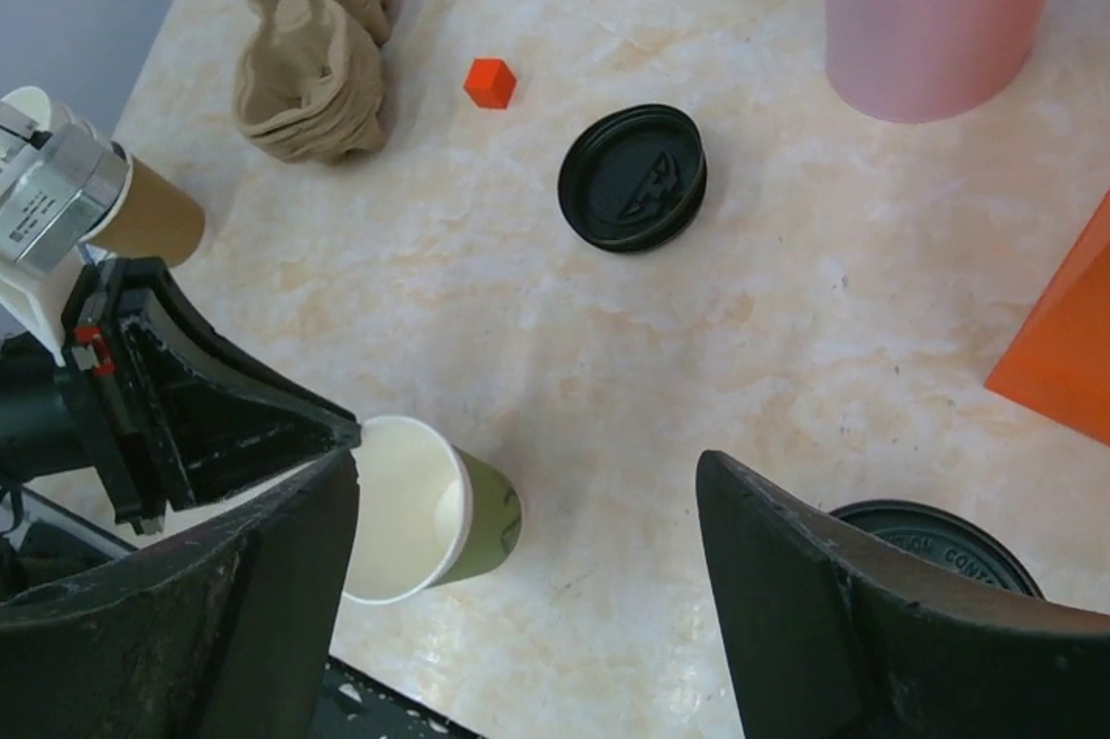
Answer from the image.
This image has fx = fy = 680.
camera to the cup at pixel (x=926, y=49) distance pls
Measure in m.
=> 0.329
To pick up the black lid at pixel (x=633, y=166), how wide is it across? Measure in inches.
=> 3.6
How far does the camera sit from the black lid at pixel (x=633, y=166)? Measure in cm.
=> 42.0
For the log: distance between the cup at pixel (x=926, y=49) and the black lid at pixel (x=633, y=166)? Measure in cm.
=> 16.4
